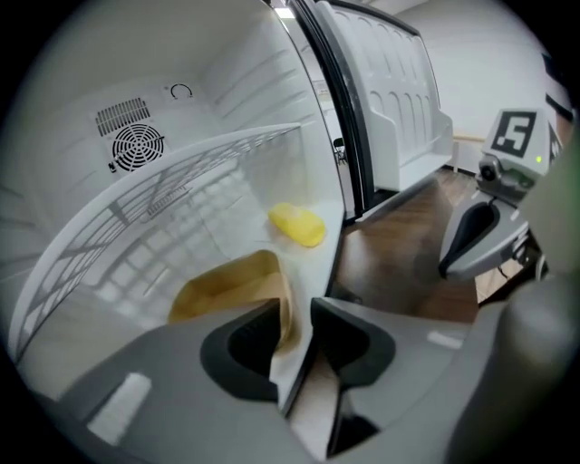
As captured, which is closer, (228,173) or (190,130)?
(190,130)

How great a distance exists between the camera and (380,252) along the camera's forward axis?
0.219 m

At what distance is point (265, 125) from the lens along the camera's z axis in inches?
8.52

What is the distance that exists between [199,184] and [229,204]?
75mm

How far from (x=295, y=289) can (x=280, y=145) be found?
9.80 inches

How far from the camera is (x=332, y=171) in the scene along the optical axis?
0.237 metres

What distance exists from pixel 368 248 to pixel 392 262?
0.051m

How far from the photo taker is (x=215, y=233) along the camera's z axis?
0.824 ft

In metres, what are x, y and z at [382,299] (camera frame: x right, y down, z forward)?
(0.130, 0.096, 0.161)

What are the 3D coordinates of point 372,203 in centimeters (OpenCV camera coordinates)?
(17.1, -6.0, 26.3)

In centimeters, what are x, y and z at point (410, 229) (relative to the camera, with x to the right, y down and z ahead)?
(24.1, -0.4, 22.6)

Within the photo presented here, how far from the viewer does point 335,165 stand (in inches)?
9.05

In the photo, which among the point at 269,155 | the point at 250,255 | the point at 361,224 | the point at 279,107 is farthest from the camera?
the point at 361,224

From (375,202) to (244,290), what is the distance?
299 mm

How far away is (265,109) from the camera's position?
194 mm

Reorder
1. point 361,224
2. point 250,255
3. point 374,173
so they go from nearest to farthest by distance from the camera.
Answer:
point 250,255, point 374,173, point 361,224

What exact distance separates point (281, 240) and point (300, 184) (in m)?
0.125

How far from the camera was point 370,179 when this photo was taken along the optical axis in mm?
231

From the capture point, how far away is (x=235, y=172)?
0.952 feet

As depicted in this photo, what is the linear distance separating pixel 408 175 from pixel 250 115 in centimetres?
34.1

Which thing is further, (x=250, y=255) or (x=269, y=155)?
(x=269, y=155)

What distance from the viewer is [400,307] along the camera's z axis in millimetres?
141

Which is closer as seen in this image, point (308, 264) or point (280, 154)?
point (308, 264)
